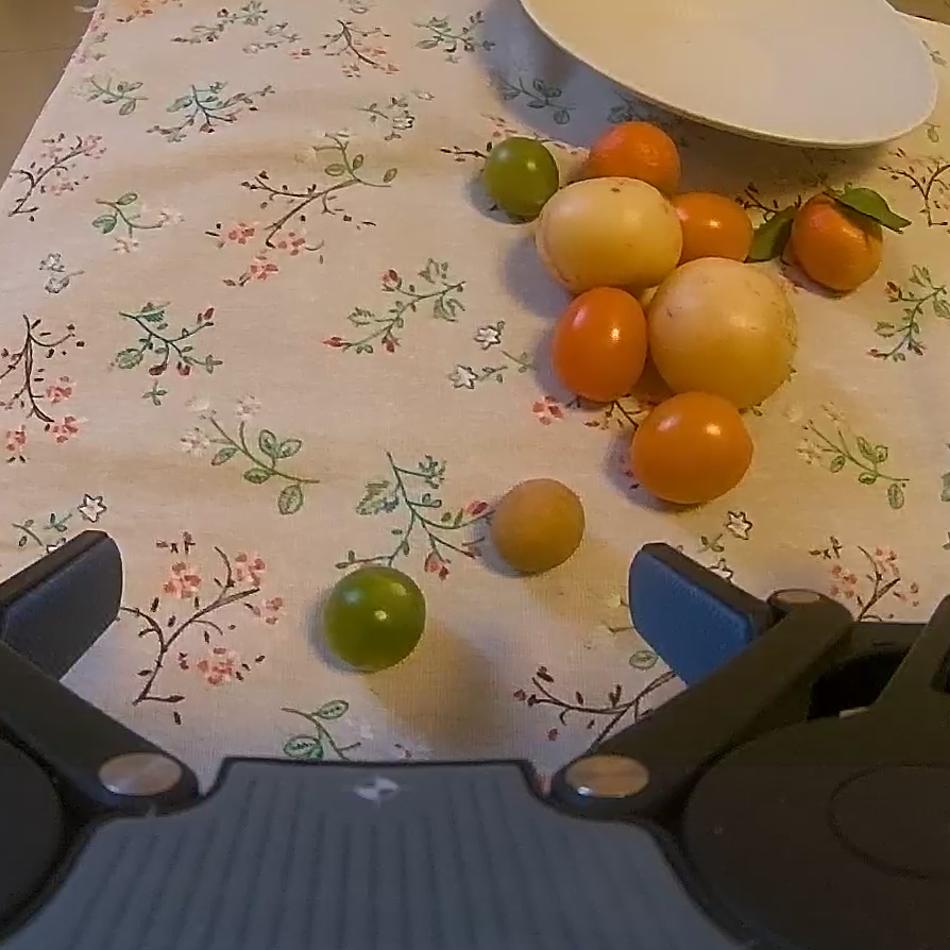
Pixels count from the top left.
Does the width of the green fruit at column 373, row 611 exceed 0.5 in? yep
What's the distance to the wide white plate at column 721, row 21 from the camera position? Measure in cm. I'd say 36.3 cm.
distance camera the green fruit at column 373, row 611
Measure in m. Somewhere near 0.194 m.
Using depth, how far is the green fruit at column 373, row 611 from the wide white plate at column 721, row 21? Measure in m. 0.348 m
